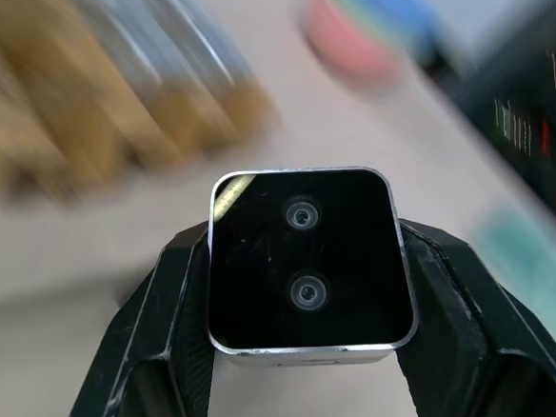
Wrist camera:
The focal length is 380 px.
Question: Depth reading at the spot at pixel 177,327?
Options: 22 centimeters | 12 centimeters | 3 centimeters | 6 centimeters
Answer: 6 centimeters

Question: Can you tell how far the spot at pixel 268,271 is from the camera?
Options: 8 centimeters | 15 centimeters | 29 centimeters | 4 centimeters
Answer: 8 centimeters

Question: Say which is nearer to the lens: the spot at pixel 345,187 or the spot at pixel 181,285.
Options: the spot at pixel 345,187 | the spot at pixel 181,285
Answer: the spot at pixel 181,285

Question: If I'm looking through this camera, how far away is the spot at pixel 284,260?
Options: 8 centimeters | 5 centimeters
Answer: 8 centimeters

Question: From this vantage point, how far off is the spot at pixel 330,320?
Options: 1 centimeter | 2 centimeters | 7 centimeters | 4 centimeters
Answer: 7 centimeters

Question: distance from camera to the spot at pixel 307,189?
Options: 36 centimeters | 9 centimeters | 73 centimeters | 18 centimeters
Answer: 9 centimeters

